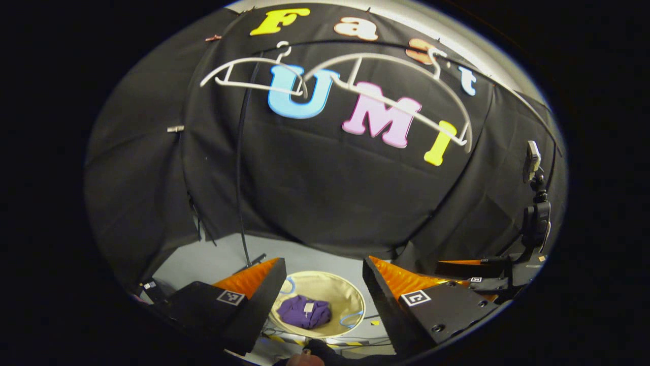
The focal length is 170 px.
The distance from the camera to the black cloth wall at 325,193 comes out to 866 millimetres.
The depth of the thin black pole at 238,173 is 544 millimetres.
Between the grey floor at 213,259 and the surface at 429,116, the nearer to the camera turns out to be the surface at 429,116.
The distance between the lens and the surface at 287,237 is 1081 millimetres.
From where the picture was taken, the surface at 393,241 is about 1035 millimetres away.
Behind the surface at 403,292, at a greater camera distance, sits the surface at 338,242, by 986 millimetres.
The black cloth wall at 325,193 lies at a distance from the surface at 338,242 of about 444 millimetres.
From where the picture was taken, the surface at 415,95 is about 576 millimetres away.
